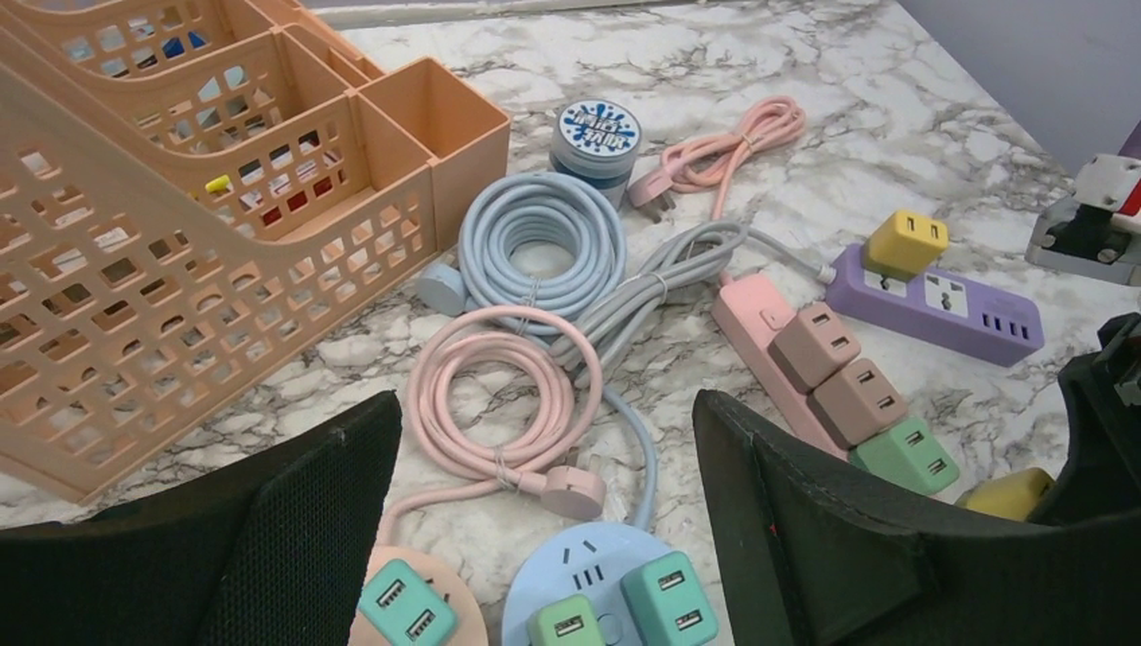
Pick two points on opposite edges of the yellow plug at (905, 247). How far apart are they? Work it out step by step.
Actual span ≈ 4.6 cm
Edge pixels: (882, 224), (925, 267)
Span in the image = sqrt((925 - 882)^2 + (267 - 224)^2) = 61 px
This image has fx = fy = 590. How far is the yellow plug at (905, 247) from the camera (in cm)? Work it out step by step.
Distance = focal length * actual span / span in the image = 590 * 4.6 / 61 = 44.5 cm
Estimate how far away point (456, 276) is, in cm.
37.8
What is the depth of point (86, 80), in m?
0.33
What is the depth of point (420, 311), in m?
0.40
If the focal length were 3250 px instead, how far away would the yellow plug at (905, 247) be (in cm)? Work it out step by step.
Distance = focal length * actual span / span in the image = 3250 * 4.6 / 61 = 245.1 cm
